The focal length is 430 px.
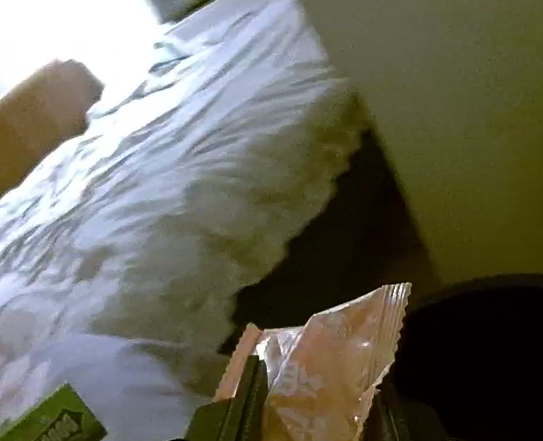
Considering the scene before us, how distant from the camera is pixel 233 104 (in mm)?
1058

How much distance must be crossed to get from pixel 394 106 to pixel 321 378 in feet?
1.423

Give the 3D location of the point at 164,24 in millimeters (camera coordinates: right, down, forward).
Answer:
(-571, -1035, 2090)

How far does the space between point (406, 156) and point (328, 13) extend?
7.96 inches

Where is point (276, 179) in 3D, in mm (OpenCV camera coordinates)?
(9, -70, 750)

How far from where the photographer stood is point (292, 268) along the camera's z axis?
0.756m

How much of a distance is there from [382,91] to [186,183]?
0.383 meters

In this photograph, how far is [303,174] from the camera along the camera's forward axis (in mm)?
790

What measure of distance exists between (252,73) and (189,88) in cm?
59.9

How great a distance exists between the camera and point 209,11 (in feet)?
6.244

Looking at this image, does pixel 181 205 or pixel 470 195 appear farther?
pixel 181 205

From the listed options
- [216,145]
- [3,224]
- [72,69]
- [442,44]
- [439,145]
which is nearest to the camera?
[442,44]

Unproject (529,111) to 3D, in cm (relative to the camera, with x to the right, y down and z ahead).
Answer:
(26.4, -12.1, 38.7)

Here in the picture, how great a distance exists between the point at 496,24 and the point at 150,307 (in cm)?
53.4

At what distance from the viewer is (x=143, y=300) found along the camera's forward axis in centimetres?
57.3

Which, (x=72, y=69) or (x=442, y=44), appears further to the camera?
(x=72, y=69)

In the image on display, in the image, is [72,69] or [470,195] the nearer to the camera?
[470,195]

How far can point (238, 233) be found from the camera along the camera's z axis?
680mm

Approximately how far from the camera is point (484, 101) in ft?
1.350

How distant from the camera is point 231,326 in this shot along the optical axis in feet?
2.042

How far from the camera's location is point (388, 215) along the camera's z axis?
42.04 inches

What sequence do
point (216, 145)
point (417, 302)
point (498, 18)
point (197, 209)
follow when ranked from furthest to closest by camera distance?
point (216, 145) → point (197, 209) → point (498, 18) → point (417, 302)

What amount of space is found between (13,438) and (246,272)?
1.772ft
